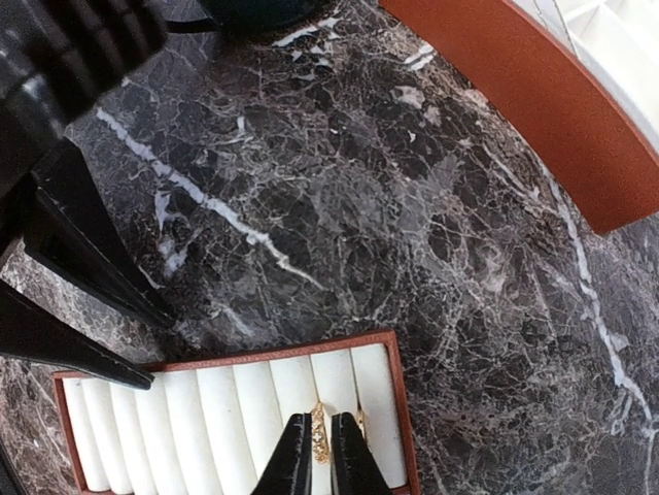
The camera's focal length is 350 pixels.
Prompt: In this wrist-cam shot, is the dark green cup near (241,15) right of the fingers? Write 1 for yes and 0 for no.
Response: 0

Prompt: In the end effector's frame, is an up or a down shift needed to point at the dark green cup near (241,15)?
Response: up

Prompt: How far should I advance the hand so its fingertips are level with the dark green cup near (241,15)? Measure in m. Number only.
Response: 0.129

